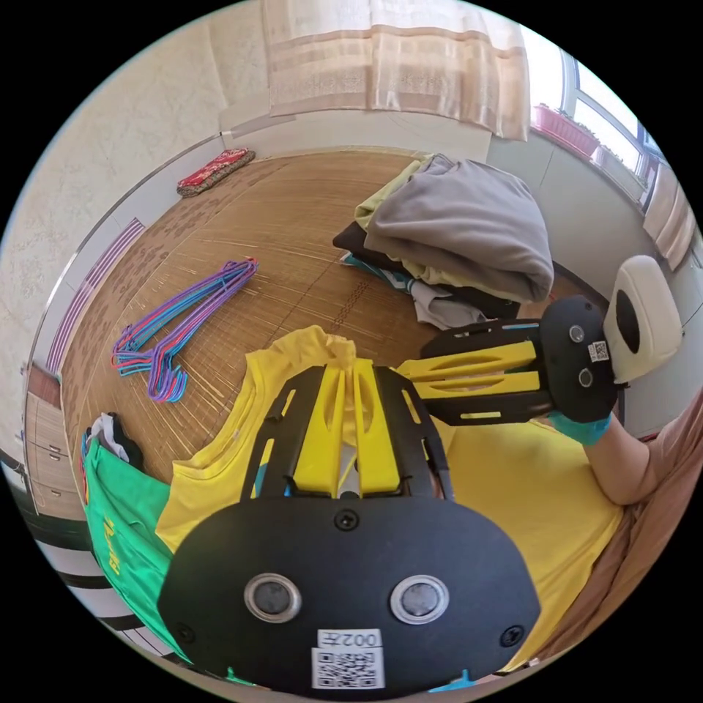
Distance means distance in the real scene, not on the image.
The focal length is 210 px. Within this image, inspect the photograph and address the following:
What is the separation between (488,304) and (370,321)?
229mm

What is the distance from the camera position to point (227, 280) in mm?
458

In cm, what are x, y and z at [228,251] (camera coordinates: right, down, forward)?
(-44.6, -37.6, 59.7)

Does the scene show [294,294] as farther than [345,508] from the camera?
Yes

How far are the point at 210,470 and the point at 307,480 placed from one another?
0.377m

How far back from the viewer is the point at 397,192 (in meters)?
0.251

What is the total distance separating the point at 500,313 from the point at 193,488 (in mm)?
659

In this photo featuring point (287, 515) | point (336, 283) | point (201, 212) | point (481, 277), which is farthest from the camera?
point (201, 212)

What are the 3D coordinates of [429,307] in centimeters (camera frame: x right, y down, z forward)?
(14.4, -9.4, 37.1)

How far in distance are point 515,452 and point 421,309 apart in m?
0.308

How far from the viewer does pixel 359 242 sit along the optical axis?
369mm

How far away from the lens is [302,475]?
6.3cm

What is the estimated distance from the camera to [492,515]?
0.222 m

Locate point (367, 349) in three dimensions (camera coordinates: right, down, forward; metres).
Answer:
(0.026, -0.015, 0.385)

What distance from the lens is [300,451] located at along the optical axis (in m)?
0.071

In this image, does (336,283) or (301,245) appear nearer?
(336,283)

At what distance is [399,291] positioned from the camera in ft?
1.451

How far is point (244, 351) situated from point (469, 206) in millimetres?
498

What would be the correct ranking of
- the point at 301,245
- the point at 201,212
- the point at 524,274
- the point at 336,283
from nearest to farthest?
the point at 524,274 < the point at 336,283 < the point at 301,245 < the point at 201,212

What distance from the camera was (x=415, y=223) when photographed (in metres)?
0.239

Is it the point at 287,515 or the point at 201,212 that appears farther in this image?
the point at 201,212

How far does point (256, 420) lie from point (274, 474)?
31.0 centimetres

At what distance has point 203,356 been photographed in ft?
1.369
